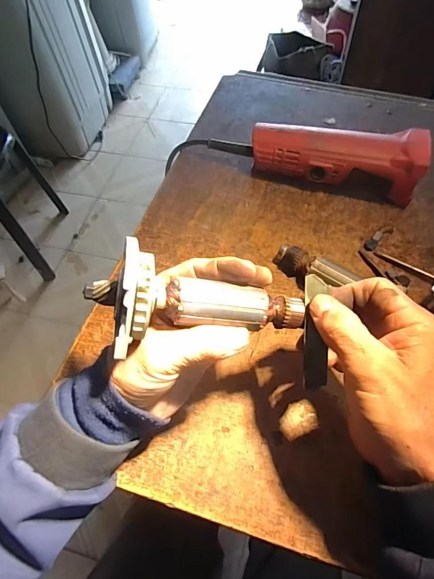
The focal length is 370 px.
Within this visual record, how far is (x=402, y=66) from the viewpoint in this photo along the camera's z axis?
1.325 m

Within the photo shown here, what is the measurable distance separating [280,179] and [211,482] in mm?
356

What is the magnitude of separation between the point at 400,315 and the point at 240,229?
23.3cm

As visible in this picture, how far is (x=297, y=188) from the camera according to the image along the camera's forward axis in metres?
0.466

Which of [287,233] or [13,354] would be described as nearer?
[287,233]

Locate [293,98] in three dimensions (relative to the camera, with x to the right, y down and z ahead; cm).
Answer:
(11.8, -29.0, 57.1)

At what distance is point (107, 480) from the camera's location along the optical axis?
28.0 cm

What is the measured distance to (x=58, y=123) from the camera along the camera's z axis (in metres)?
1.575

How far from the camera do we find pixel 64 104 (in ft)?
5.171

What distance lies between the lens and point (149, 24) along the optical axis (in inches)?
88.72

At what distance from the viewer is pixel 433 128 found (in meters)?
0.528

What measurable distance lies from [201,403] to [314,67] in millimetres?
2182

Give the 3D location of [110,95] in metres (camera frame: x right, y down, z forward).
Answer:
(-0.541, -0.984, 1.935)

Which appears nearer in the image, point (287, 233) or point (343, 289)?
point (343, 289)

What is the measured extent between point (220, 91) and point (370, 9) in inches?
36.56

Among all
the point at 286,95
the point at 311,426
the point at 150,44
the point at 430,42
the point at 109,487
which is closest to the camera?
the point at 109,487

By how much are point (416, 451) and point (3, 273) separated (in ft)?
4.907

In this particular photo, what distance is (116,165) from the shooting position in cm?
178.2

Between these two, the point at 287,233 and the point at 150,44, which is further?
the point at 150,44

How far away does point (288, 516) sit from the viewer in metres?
0.280

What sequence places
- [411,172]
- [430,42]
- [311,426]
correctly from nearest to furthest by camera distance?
[311,426] < [411,172] < [430,42]

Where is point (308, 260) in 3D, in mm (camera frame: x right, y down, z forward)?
(94, -28, 374)

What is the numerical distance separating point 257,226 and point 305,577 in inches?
19.62
